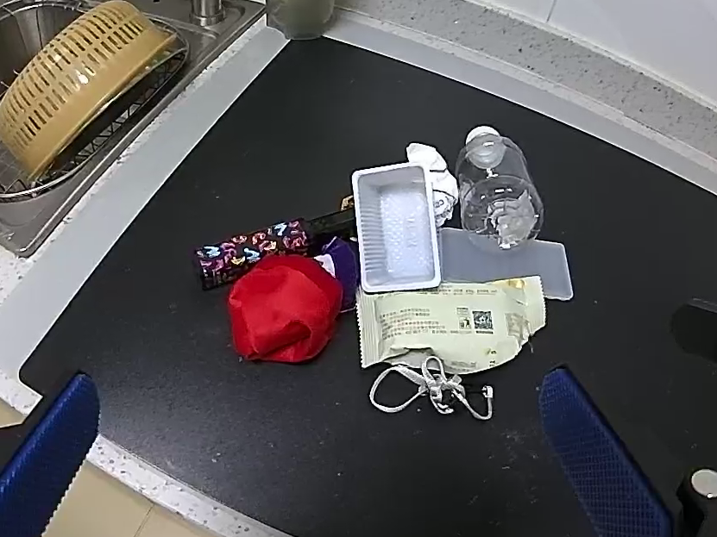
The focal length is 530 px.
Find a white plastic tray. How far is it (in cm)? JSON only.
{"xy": [395, 231], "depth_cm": 35.2}
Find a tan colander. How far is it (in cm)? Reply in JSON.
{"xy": [82, 79], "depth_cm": 39.7}
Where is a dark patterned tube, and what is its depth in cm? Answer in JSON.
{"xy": [250, 252], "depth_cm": 35.0}
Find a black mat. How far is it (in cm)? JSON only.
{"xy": [632, 240], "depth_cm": 41.6}
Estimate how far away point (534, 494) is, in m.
0.281
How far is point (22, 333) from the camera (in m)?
0.318
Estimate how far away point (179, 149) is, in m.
0.434
